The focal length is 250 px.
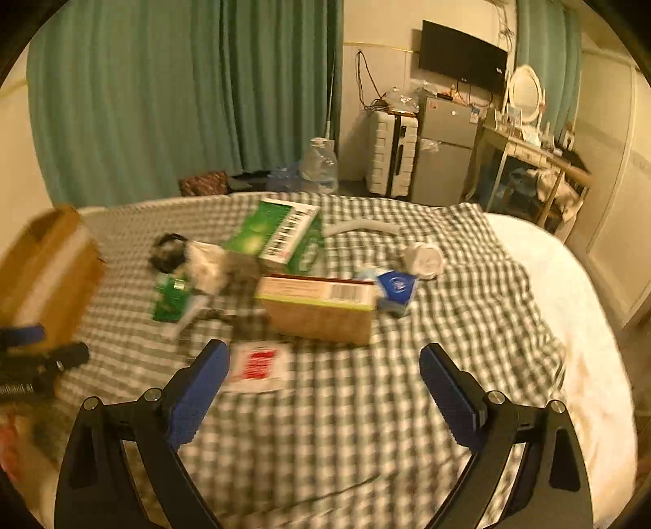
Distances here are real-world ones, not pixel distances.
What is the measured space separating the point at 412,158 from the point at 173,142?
4.857 ft

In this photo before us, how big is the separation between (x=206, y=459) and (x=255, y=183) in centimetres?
197.4

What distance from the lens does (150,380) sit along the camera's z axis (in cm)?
21.5

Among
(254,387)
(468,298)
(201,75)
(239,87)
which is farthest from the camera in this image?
(239,87)

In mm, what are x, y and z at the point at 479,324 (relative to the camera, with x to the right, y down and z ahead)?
(192, 65, 268)

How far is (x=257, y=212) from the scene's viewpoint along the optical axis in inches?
11.30

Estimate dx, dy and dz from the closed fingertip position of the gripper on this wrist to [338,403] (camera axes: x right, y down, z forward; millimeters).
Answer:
(10, 84, 79)

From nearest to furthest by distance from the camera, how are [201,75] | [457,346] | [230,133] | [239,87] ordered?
1. [457,346]
2. [201,75]
3. [239,87]
4. [230,133]

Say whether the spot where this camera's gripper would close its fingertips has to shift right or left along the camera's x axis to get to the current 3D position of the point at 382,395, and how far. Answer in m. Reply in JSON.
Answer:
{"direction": "right", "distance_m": 0.052}

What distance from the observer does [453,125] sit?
1.240 metres

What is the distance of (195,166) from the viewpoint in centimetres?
143.8

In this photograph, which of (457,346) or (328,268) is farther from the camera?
(328,268)

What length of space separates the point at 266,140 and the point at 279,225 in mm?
1923

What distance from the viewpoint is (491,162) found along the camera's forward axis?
1457 mm

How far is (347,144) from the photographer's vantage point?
1.773 m

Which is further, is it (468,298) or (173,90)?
(173,90)

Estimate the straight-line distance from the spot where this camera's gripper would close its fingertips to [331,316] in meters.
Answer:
0.086

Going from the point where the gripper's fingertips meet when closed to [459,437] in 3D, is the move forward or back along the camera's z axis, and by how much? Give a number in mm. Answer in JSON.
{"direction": "back", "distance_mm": 65}

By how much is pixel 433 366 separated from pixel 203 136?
1.917 m

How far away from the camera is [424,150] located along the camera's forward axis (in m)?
1.376

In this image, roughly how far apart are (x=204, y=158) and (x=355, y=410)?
187.1 centimetres

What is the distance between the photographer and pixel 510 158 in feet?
4.081

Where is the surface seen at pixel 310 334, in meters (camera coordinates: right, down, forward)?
(-0.016, 0.063, 0.251)

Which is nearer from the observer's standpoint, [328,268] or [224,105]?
[328,268]

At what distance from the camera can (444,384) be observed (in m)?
0.080

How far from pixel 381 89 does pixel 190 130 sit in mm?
1366

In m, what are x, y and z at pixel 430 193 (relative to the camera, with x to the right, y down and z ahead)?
(0.736, -0.553, 1.594)
